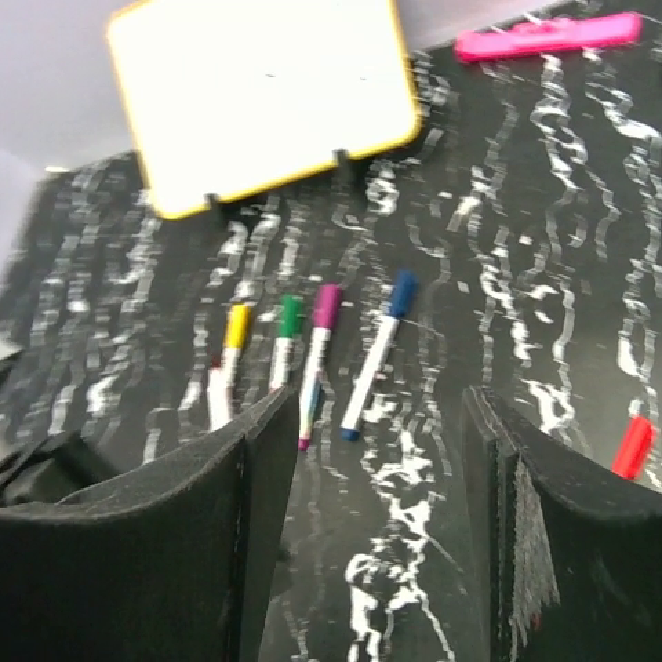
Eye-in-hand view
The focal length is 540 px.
1. If I'm looking into the lens and want the green pen at 290,317 moved next to the blue pen at 406,283, do I move it to my right or left?
left
2. After mirroring the image left-to-right, would the green pen at 290,317 sit to the right or left of the blue pen at 406,283?
right
